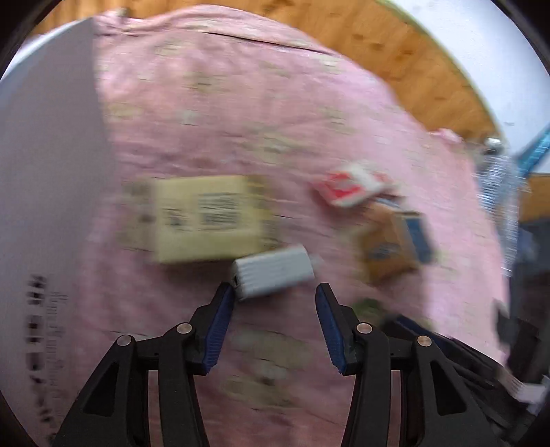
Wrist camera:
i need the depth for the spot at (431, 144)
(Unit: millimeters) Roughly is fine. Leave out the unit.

383

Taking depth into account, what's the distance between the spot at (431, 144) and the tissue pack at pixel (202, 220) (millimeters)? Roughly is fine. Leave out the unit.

549

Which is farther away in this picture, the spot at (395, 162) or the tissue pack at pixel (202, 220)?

spot at (395, 162)

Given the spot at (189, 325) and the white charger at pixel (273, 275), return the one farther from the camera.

white charger at pixel (273, 275)

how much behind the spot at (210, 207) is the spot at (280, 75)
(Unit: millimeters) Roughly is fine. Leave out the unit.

134

